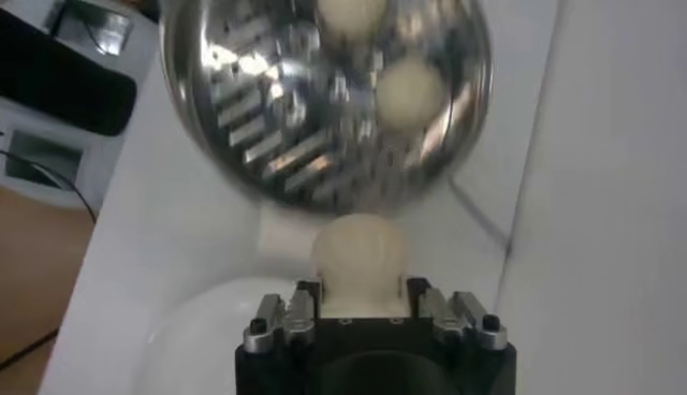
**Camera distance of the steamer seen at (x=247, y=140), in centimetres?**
Approx. 36.5 centimetres.

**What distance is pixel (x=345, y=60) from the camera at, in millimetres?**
Approx. 382 millimetres.

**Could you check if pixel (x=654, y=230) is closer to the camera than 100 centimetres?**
Yep.

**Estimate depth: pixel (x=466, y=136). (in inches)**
Approx. 13.9 inches.

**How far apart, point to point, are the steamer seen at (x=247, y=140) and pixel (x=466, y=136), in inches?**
Approx. 8.8 inches.

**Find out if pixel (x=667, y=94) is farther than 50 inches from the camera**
Nope.

